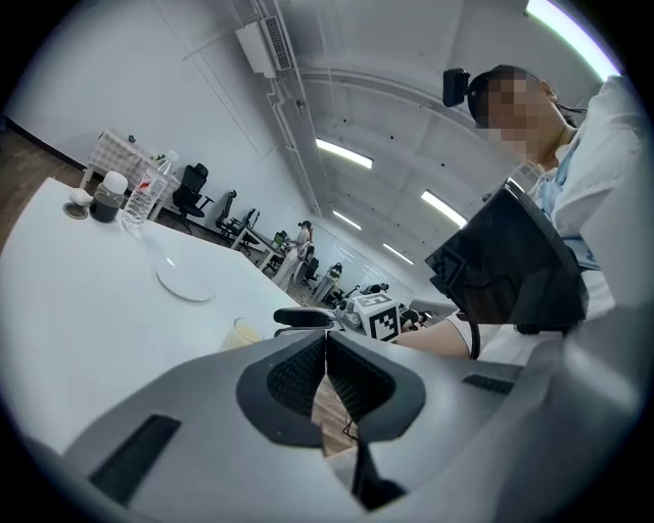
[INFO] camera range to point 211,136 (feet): 6.1
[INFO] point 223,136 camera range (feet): 6.7
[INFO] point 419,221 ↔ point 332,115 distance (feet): 11.0
